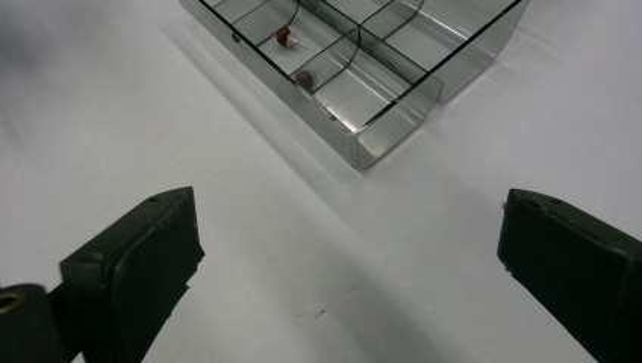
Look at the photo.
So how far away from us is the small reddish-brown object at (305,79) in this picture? 19.7cm
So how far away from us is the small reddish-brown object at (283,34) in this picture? 21.3cm
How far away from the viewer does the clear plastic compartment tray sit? 20.3cm
